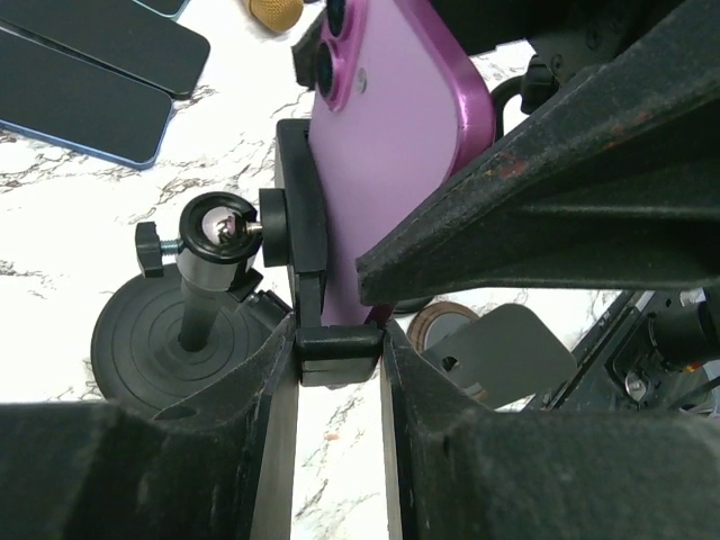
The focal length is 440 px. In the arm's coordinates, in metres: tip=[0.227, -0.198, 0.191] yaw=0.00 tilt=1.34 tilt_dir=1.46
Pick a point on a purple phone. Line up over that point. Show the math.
Purple phone: pixel (403, 113)
Spot straight below the gripper: (344, 330)
Offset right in the image ≈ -0.019 m, after correcting for the viewing angle (in raw pixels, the point is right of the landing spot)
Offset up in the image ≈ 0.022 m
Image right, in the arm's axes = (cos(yaw), sin(yaw)) = (cos(0.00), sin(0.00)) = (1.000, 0.000)
Image up, in the arm's axes = (-sin(yaw), cos(yaw)) = (0.000, 1.000)
Move = offset right × image right + offset up × image up = -0.019 × (1.000, 0.000) + 0.022 × (0.000, 1.000) = (-0.019, 0.022) m
New position = tip + move = (0.227, -0.198) + (-0.019, 0.022) = (0.208, -0.176) m
Length of the move = √((-0.019)² + 0.022²) = 0.029 m
Already lined up (within 0.02 m)? 0.029 ≥ 0.02, so no
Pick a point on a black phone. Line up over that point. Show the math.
Black phone: pixel (118, 34)
Spot straight below the gripper: (344, 330)
Offset right in the image ≈ -0.132 m
Offset up in the image ≈ 0.269 m
Image right, in the arm's axes = (cos(yaw), sin(yaw)) = (cos(0.00), sin(0.00)) = (1.000, 0.000)
Image up, in the arm's axes = (-sin(yaw), cos(yaw)) = (0.000, 1.000)
Move = offset right × image right + offset up × image up = -0.132 × (1.000, 0.000) + 0.269 × (0.000, 1.000) = (-0.132, 0.269) m
New position = tip + move = (0.227, -0.198) + (-0.132, 0.269) = (0.095, 0.071) m
Length of the move = √((-0.132)² + 0.269²) = 0.300 m
Already lined up (within 0.02 m)? 0.300 ≥ 0.02, so no
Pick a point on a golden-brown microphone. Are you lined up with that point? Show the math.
Golden-brown microphone: pixel (278, 17)
Spot straight below the gripper: (344, 330)
Offset right in the image ≈ -0.016 m
Offset up in the image ≈ 0.335 m
Image right, in the arm's axes = (cos(yaw), sin(yaw)) = (cos(0.00), sin(0.00)) = (1.000, 0.000)
Image up, in the arm's axes = (-sin(yaw), cos(yaw)) = (0.000, 1.000)
Move = offset right × image right + offset up × image up = -0.016 × (1.000, 0.000) + 0.335 × (0.000, 1.000) = (-0.016, 0.335) m
New position = tip + move = (0.227, -0.198) + (-0.016, 0.335) = (0.211, 0.137) m
Length of the move = √((-0.016)² + 0.335²) = 0.335 m
Lined up (within 0.02 m)? 0.335 ≥ 0.02, so no
